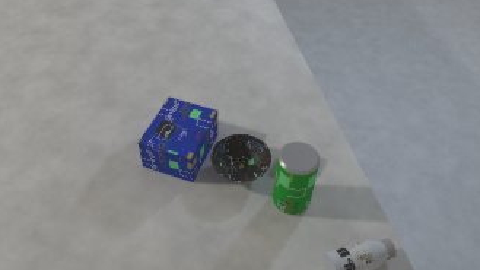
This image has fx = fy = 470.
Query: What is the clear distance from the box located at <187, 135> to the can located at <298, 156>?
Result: 0.142 metres.
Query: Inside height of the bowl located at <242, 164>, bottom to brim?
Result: 0.031 metres.
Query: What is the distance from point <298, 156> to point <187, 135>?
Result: 0.209 metres.
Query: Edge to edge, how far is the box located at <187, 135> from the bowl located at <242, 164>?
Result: 0.016 metres.
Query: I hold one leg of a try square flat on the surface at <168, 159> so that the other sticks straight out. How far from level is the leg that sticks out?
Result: 1°.
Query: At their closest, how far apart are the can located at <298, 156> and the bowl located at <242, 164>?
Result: 0.022 metres.
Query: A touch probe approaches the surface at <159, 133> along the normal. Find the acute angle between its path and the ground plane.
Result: 90°.
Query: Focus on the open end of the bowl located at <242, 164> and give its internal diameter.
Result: 0.106 metres.
